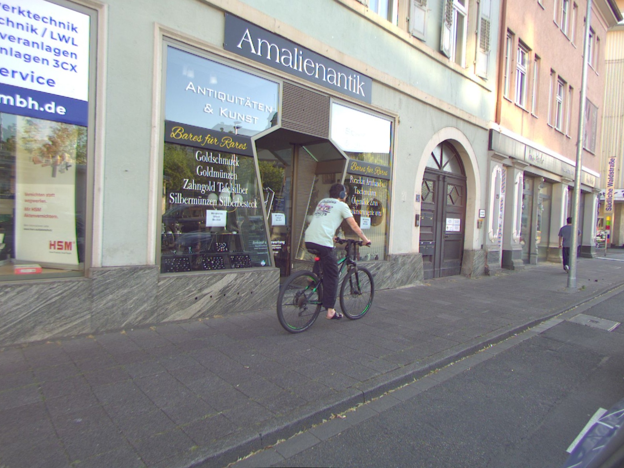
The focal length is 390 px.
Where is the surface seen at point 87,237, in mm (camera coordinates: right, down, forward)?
(-2370, 38, 4009)

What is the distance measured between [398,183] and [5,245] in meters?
6.38

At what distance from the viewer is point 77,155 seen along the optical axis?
4.02 metres

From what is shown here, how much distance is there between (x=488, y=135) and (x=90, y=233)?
9769mm

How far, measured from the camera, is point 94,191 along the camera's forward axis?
4.04 meters

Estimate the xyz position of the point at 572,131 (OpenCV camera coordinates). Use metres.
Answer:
(10.32, -3.93, 15.72)

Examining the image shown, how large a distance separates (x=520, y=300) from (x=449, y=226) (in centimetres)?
297

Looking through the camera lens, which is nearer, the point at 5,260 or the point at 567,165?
the point at 5,260

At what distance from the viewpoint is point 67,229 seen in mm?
4762

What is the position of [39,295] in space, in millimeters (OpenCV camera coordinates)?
(-2653, 576, 3682)

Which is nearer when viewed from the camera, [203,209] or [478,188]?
[203,209]

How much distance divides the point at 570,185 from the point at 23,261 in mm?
19034

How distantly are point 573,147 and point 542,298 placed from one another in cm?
1100

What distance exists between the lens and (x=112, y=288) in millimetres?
4127

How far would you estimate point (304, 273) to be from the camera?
179 inches

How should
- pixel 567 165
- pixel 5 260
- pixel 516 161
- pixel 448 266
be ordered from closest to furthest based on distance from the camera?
pixel 5 260 → pixel 448 266 → pixel 516 161 → pixel 567 165

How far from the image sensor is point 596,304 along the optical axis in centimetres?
744

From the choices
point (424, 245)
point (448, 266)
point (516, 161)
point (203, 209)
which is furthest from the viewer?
point (516, 161)

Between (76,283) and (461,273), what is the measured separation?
868 centimetres

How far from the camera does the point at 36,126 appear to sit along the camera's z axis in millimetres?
4095

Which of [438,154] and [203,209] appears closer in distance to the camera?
[203,209]

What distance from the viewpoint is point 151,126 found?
4379 millimetres

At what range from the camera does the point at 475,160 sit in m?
10.0
